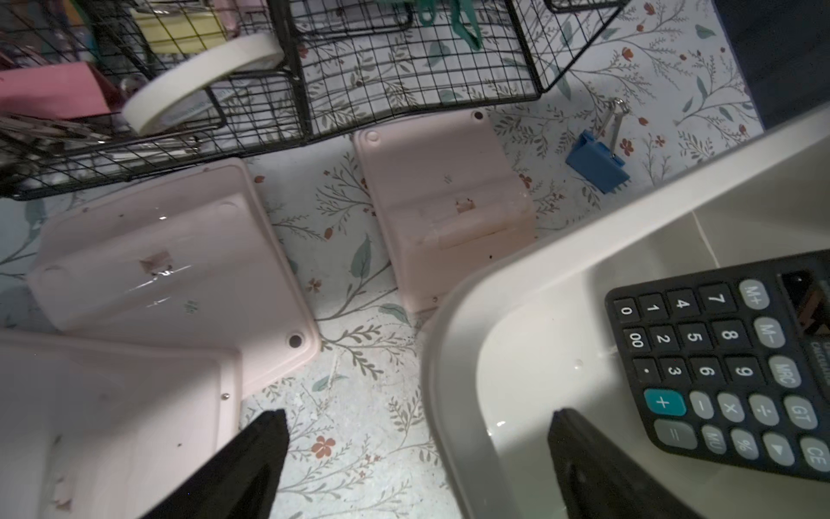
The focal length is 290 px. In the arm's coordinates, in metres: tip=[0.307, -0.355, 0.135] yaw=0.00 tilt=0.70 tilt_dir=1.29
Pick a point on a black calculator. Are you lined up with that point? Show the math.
Black calculator: at (722, 336)
Going straight down, the gripper lands at: (376, 369)
Error right in the image ≈ 0.204 m
Error up in the image ≈ 0.023 m
Image right, in the arm's axes = (cos(yaw), sin(yaw)) = (cos(0.00), sin(0.00)) = (1.000, 0.000)
Image up, in the arm's axes = (-sin(yaw), cos(yaw)) = (0.000, 1.000)
Move = error right * image right + error up * image up = 0.204 * (1.000, 0.000) + 0.023 * (0.000, 1.000) = (0.204, 0.023) m
New position = tip + move = (0.307, -0.355) + (0.204, 0.023) = (0.511, -0.332) m
Distance to move = sqrt(0.204^2 + 0.023^2) = 0.205 m
Lined up (within 0.02 m)? 0.205 >= 0.02, so no
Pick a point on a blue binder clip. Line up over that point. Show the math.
Blue binder clip: at (592, 159)
Going straight down, the gripper lands at: (376, 369)
Error right in the image ≈ 0.186 m
Error up in the image ≈ 0.165 m
Image right, in the arm's axes = (cos(yaw), sin(yaw)) = (cos(0.00), sin(0.00)) = (1.000, 0.000)
Image up, in the arm's axes = (-sin(yaw), cos(yaw)) = (0.000, 1.000)
Move = error right * image right + error up * image up = 0.186 * (1.000, 0.000) + 0.165 * (0.000, 1.000) = (0.186, 0.165) m
New position = tip + move = (0.307, -0.355) + (0.186, 0.165) = (0.493, -0.190) m
Distance to move = sqrt(0.186^2 + 0.165^2) = 0.249 m
Already lined up (within 0.02 m)? 0.249 >= 0.02, so no
